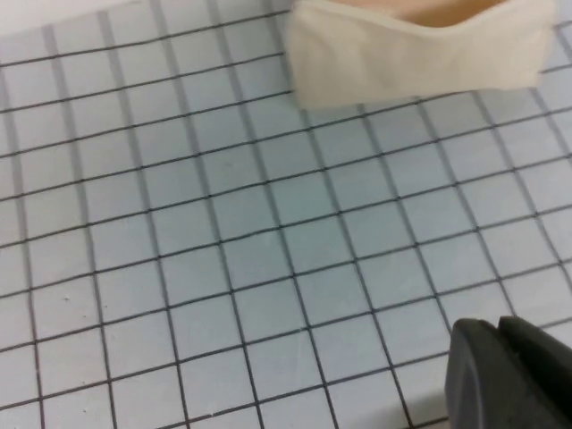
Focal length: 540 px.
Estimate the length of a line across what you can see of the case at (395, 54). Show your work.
Real span ≈ 21.0 cm
Edge pixels: (287, 54), (547, 54)
Span in the image = 547 − 287 = 260 px
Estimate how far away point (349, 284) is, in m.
0.413
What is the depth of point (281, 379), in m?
0.387
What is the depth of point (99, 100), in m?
0.488
